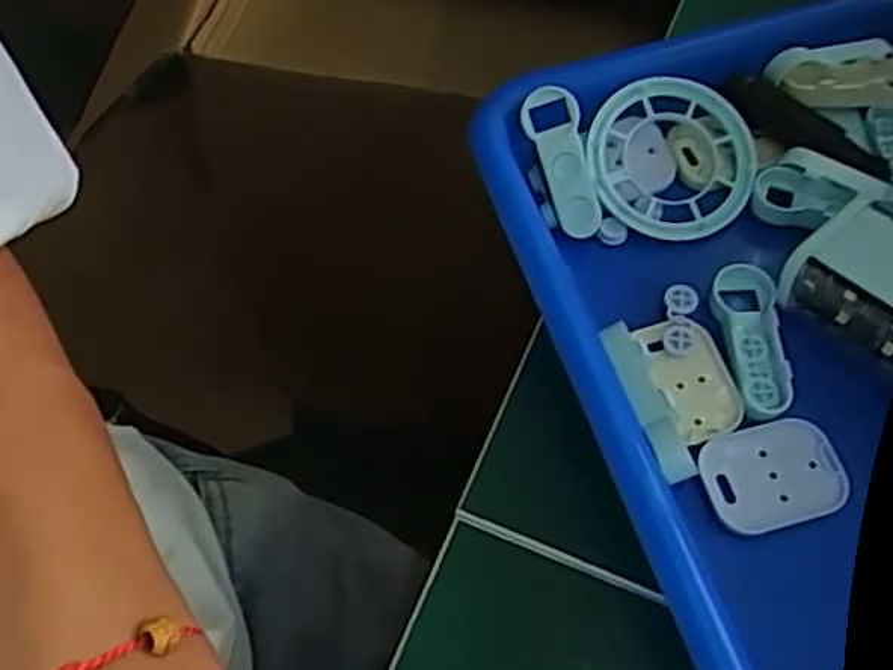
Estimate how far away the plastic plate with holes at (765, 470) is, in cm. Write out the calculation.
Opposite edges: (708, 498), (840, 460)
Real size ≈ 3.9 cm
Size in pixels = sqrt((840 - 708)^2 + (498 - 460)^2) = 137 px
Focal length ≈ 880 px
Depth = focal length * real size / size in pixels = 880 * 3.9 / 137 = 25.1 cm
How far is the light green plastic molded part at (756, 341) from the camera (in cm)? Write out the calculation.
Opposite edges: (736, 263), (767, 420)
Real size ≈ 4.8 cm
Size in pixels = sqrt((767 - 736)^2 + (420 - 263)^2) = 160 px
Depth = focal length * real size / size in pixels = 880 * 4.8 / 160 = 26.4 cm
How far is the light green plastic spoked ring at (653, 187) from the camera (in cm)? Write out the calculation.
Opposite edges: (586, 157), (756, 157)
Real size ≈ 5.6 cm
Size in pixels = 756 - 586 = 170 px
Depth = focal length * real size / size in pixels = 880 * 5.6 / 170 = 29.0 cm
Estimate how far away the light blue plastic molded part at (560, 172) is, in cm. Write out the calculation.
Opposite edges: (543, 86), (577, 239)
Real size ≈ 5.1 cm
Size in pixels = sqrt((577 - 543)^2 + (239 - 86)^2) = 157 px
Depth = focal length * real size / size in pixels = 880 * 5.1 / 157 = 28.6 cm
